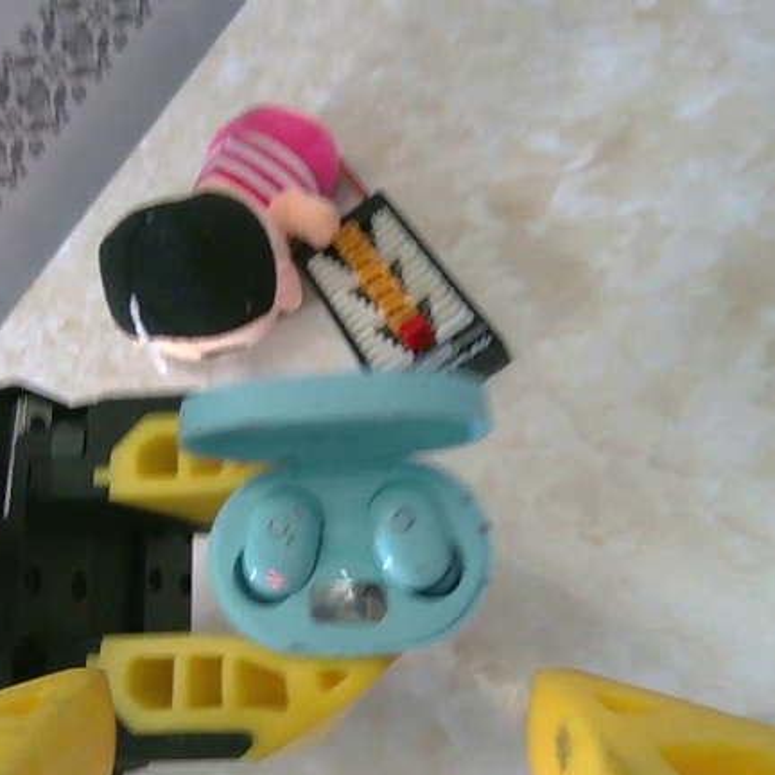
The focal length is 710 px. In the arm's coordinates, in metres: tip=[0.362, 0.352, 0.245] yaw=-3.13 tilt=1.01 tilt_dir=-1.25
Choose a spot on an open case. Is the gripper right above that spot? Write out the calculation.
Open case: at (352, 540)
Where the gripper would land: (575, 773)
Error right in the picture: about -0.010 m
Error up in the picture: about 0.036 m
Picture right, in the arm's axes = (cos(yaw), sin(yaw)) = (cos(-3.13), sin(-3.13)) = (-1.000, -0.012)
Picture up, in the arm's axes = (-sin(yaw), cos(yaw)) = (0.012, -1.000)
Move = error right * picture right + error up * picture up = -0.010 * (-1.000, -0.012) + 0.036 * (0.012, -1.000) = (0.010, -0.036) m
Target = tip + move = (0.362, 0.352) + (0.010, -0.036) = (0.372, 0.316) m
Distance to move = sqrt(0.010^2 + (-0.036)^2) = 0.037 m
Lined up (within 0.02 m)? 0.037 >= 0.02, so no
